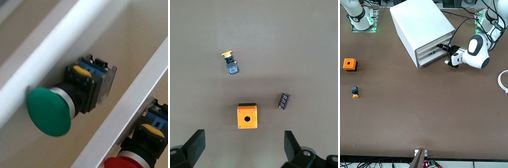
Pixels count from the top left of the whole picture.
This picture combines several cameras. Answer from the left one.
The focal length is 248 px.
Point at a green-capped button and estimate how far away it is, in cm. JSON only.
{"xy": [48, 111], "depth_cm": 17.3}
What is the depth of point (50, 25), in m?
0.153
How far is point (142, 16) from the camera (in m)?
0.213
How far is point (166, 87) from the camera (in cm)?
23.2
